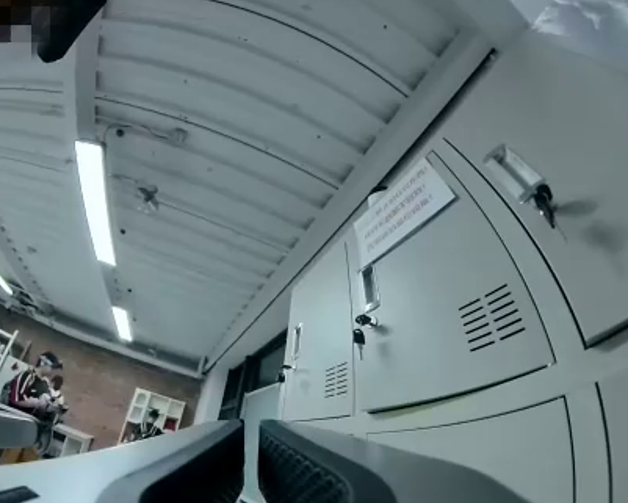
Question: Out of point (x=234, y=267) and point (x=174, y=140), which one is the farther away?
(A) point (x=174, y=140)
(B) point (x=234, y=267)
Answer: B

Question: Tell me the distance from the viewpoint to point (x=420, y=387).
(A) 0.27 meters
(B) 1.39 meters
(C) 0.47 meters
(D) 0.81 meters
Answer: A

Question: Give me the difference in range between point (x=107, y=427) and point (x=346, y=213), the first being farther.
(A) 0.76 meters
(B) 0.37 meters
(C) 1.57 meters
Answer: A

Question: If you stretched a string from point (x=234, y=267) straight to point (x=420, y=387), how long would it be?
(A) 4.69 meters
(B) 3.23 meters
(C) 2.22 meters
(D) 6.82 meters
Answer: C

Question: Find the depth of point (x=235, y=262).
(A) 0.83 meters
(B) 1.36 meters
(C) 2.24 meters
(D) 0.50 meters
Answer: C

Question: Please determine how far apart point (x=235, y=262) and point (x=202, y=133) are.
(A) 4.12 meters
(B) 2.24 meters
(C) 0.66 meters
(D) 1.22 meters
Answer: D

Question: distance from camera to point (x=202, y=133)?
(A) 2.73 meters
(B) 1.42 meters
Answer: B

